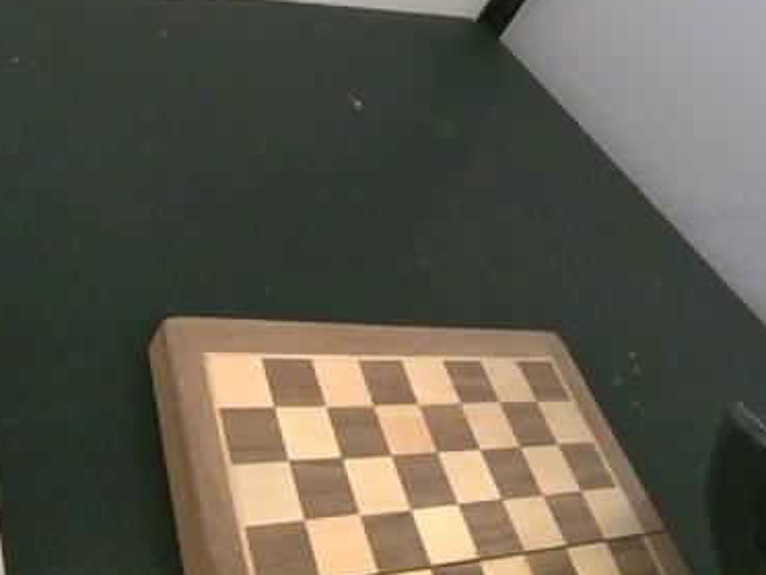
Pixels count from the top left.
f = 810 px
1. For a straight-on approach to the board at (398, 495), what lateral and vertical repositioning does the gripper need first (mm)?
Right by 29 millimetres, down by 252 millimetres
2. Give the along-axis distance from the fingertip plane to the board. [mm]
About 228 millimetres
